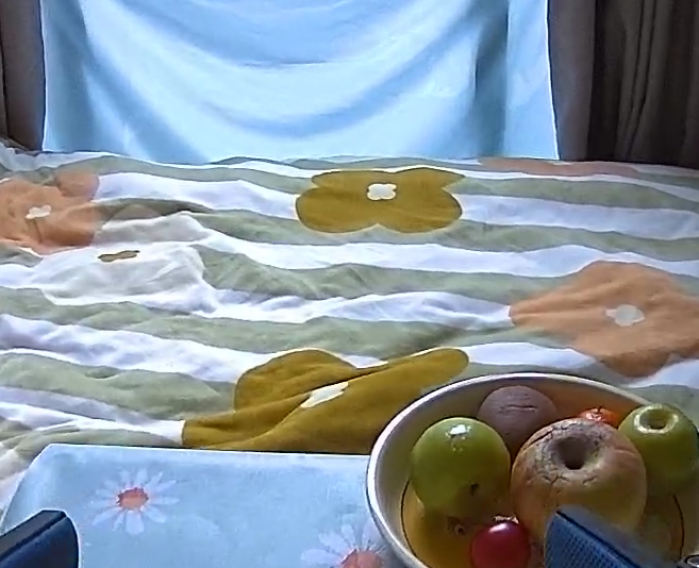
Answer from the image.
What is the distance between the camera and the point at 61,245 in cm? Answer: Around 121.1 cm.
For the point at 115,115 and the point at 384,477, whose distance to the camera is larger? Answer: The point at 115,115.
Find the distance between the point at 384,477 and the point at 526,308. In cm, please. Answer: Around 60.6 cm.
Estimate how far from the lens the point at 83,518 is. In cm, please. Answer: Around 43.2 cm.
